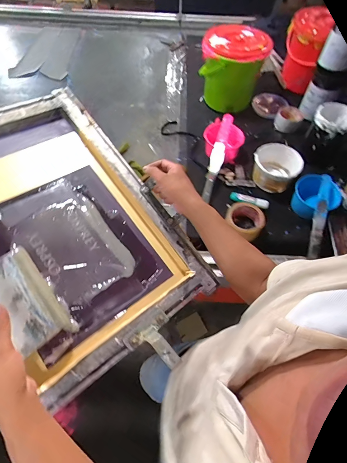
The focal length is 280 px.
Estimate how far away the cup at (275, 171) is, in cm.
81.7
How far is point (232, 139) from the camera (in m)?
0.815
